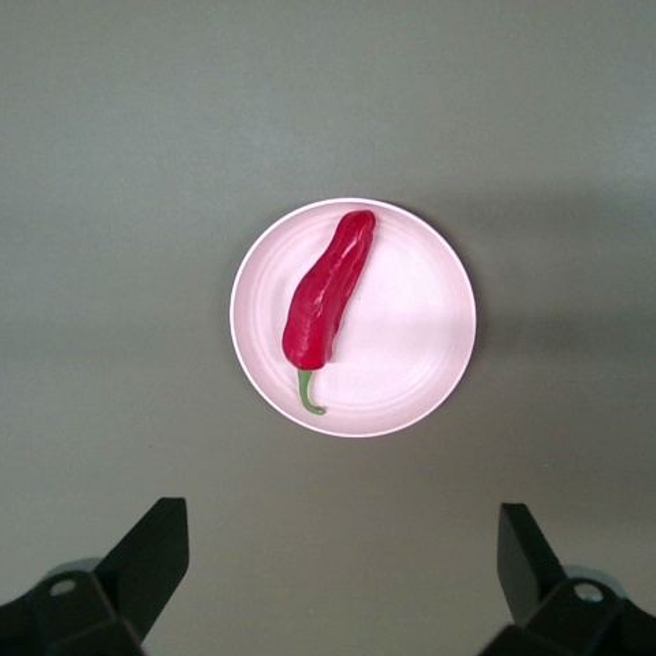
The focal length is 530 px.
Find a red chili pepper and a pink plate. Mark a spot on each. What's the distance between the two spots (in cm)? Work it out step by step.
Red chili pepper: pixel (323, 294), depth ≈ 40.2 cm
Pink plate: pixel (405, 340), depth ≈ 44.6 cm
Difference in the image plane ≈ 7.4 cm
Depth difference = 44.6 − 40.2 = 4.4 cm
Distance = √(difference in the image plane² + depth difference²) = √(7.4² + 4.4²) = 8.6 cm
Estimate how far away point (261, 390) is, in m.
0.445
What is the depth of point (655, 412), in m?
0.455
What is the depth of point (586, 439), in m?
0.465
